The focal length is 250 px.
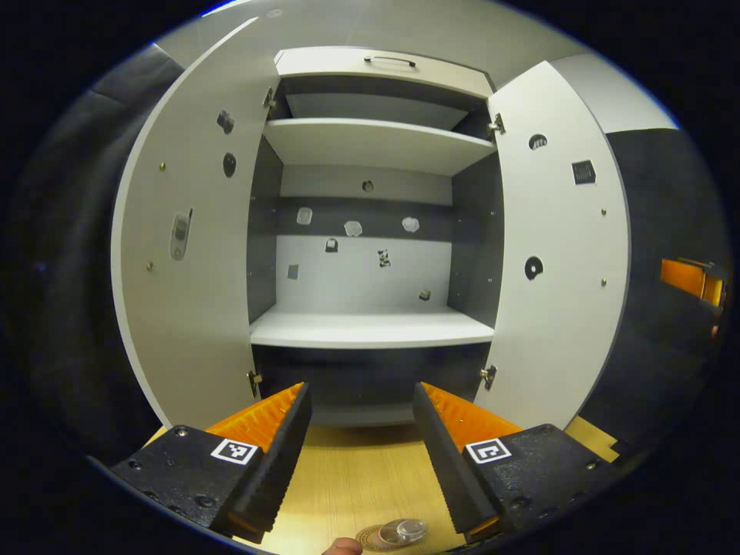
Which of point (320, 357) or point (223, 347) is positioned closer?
point (223, 347)

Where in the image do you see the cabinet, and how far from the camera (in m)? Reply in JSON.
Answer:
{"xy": [370, 231], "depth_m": 0.631}

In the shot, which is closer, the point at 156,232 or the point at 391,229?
the point at 156,232

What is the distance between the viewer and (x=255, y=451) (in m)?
0.060

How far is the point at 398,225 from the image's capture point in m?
0.635

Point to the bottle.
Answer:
[402,531]

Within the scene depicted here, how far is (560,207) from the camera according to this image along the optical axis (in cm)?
26.0

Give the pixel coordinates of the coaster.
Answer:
(372, 538)

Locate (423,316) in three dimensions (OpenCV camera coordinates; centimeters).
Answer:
(12.2, 10.0, 54.2)

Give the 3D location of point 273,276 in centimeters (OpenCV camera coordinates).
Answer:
(-24.4, -0.4, 58.9)

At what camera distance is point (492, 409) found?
0.338 metres

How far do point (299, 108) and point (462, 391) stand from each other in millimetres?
892

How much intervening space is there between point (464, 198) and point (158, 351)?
2.205 feet

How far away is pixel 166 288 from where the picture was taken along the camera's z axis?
0.162 m

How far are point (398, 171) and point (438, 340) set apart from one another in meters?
0.506

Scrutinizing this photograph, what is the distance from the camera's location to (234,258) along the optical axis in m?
0.313

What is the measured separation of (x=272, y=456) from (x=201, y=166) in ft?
0.933

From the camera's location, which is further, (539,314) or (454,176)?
(454,176)

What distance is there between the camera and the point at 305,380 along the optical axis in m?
0.493

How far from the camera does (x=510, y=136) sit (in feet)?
1.114
